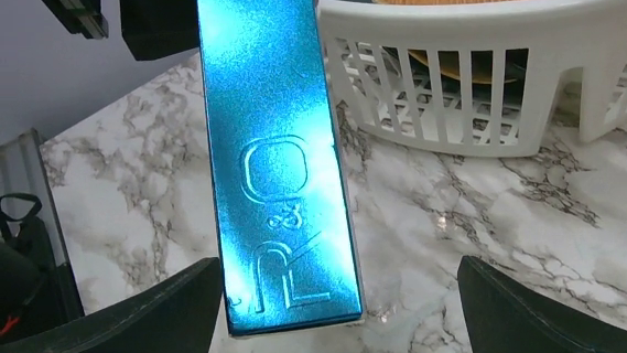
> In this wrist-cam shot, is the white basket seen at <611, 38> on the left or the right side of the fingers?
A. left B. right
B. right
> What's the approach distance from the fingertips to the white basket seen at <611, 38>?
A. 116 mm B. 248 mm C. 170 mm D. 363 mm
C. 170 mm
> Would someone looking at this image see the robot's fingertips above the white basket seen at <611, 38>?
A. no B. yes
A. no
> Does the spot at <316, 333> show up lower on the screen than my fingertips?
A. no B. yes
B. yes
